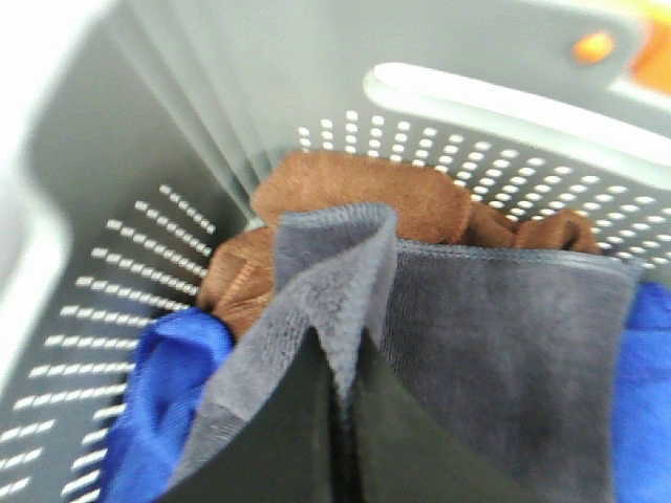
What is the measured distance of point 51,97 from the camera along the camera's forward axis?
13.0cm

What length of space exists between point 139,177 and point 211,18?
0.193ft

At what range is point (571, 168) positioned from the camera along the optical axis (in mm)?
194

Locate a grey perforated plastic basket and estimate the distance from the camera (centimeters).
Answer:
[127,137], 16.3 centimeters

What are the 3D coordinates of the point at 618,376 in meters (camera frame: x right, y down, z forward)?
(0.111, 0.058, 0.203)

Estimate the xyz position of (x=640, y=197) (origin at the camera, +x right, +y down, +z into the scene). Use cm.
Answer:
(11.4, -1.2, 19.5)

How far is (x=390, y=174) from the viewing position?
0.23 m

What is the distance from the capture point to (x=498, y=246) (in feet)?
0.75

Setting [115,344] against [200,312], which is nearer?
[115,344]

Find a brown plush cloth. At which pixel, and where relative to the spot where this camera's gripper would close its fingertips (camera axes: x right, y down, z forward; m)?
(367, 193), offset (0.015, -0.047, 0.108)

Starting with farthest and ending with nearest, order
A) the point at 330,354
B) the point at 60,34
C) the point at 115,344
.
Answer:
the point at 115,344 → the point at 60,34 → the point at 330,354

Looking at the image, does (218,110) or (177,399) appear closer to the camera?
(218,110)

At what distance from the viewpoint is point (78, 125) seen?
14.1 centimetres

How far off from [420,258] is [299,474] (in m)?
0.17

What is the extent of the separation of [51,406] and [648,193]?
0.739 ft

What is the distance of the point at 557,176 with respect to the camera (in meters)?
0.20

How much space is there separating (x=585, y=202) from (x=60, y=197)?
7.55 inches

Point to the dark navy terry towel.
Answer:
[493,335]

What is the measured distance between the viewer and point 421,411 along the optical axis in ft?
0.27

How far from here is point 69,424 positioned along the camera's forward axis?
0.20 m
